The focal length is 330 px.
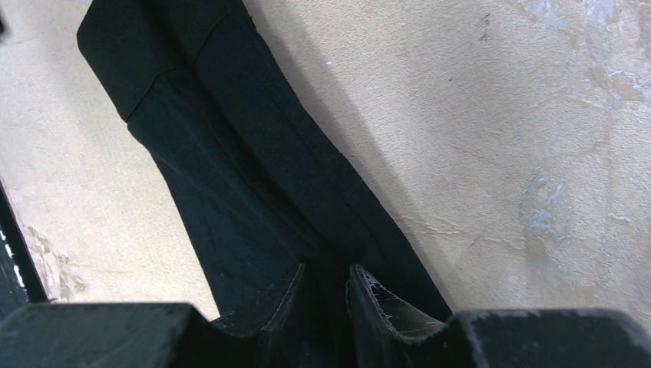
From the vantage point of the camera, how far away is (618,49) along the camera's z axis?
0.107 m

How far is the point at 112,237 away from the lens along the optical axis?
0.739 ft

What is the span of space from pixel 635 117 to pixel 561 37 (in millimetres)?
36

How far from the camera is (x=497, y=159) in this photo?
12.6 cm

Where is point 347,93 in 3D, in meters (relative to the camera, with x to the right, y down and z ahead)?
(0.007, -0.041, 0.145)

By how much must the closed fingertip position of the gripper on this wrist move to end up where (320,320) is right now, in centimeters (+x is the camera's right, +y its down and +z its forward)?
(-0.3, 2.4, 0.5)

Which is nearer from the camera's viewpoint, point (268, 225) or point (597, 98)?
point (597, 98)

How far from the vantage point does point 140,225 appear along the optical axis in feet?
0.696

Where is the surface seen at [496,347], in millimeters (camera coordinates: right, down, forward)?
(16, 15, 31)

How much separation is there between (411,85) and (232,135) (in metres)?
0.078

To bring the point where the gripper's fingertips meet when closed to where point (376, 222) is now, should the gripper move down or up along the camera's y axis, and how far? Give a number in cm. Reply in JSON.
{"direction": "up", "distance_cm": 2.2}

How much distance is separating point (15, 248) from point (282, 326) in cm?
31.9

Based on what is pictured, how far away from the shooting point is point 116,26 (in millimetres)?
138

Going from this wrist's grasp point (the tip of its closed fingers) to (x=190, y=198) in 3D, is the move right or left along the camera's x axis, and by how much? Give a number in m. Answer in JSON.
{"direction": "left", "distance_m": 0.071}

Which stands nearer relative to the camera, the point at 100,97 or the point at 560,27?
the point at 560,27

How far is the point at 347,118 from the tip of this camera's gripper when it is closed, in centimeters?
6.7

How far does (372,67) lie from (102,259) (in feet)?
0.747

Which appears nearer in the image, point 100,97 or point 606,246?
point 606,246

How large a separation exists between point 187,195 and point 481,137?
0.141m

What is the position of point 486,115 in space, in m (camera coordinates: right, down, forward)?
(0.058, -0.028, 0.125)

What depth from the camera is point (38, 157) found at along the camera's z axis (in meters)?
0.242

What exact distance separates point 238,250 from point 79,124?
0.495ft

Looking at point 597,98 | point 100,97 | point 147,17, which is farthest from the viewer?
point 100,97

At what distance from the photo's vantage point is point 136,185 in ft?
0.679

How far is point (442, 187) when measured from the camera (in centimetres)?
13.6

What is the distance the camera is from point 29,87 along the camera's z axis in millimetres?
232

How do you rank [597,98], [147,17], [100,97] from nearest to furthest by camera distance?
[597,98]
[147,17]
[100,97]
